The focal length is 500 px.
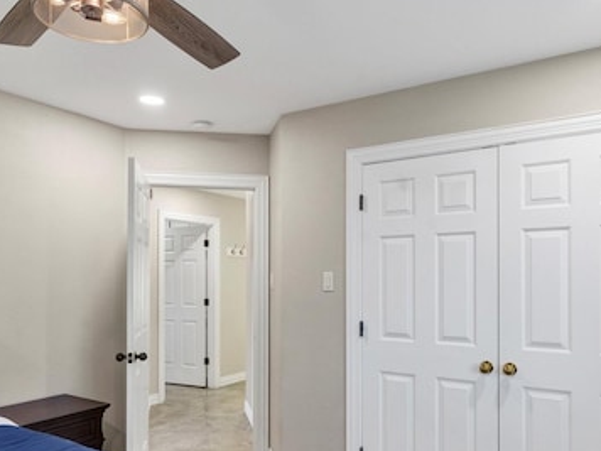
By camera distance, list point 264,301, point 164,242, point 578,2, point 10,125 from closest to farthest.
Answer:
1. point 578,2
2. point 10,125
3. point 264,301
4. point 164,242

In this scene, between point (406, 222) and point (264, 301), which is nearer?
point (406, 222)

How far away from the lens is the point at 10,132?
9.75ft

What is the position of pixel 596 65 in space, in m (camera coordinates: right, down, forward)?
(1.36, -0.72, 2.42)

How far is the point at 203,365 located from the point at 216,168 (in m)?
3.16

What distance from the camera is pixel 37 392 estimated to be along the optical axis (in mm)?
2924

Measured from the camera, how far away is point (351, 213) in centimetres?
299

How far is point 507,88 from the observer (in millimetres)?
2626

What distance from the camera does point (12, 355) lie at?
2837 mm

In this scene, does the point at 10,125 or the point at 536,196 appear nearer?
the point at 536,196

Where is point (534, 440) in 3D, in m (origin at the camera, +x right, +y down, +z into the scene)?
(1.14, 1.05, 2.37)

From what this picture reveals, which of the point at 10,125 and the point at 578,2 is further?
the point at 10,125

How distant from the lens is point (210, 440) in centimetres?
402

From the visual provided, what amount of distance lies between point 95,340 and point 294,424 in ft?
4.81

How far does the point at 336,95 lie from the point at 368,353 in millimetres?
1518

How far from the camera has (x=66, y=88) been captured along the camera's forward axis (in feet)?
9.50

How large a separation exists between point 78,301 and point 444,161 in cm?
244

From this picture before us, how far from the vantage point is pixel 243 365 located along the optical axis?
633 centimetres

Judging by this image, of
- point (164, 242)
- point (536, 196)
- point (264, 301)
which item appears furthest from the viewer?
point (164, 242)

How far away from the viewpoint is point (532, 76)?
8.43ft

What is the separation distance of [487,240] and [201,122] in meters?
2.01

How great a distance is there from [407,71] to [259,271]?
5.56ft

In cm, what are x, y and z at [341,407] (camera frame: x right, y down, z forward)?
(25, 110, 291)
